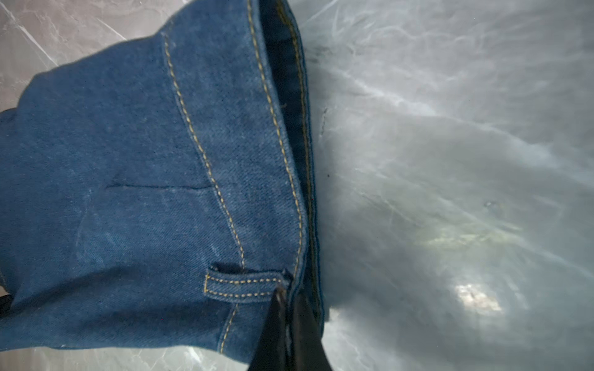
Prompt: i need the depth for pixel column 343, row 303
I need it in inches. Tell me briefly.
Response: Close to 4.3 in.

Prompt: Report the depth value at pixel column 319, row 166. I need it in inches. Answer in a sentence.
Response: It's roughly 4.4 in from the lens.

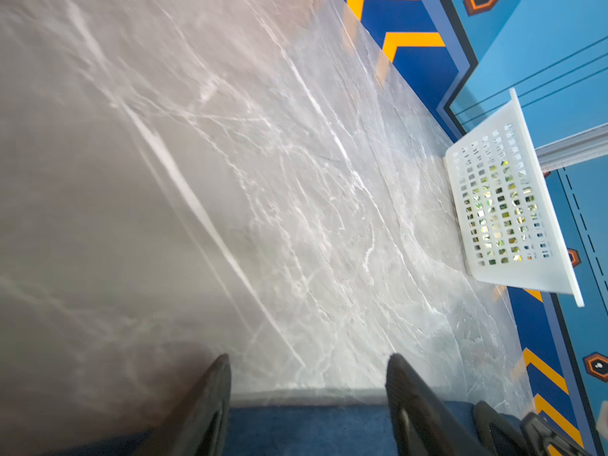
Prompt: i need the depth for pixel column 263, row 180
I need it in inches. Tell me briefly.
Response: Close to 5.5 in.

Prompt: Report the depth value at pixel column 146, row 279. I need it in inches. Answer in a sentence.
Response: It's roughly 3.6 in from the lens.

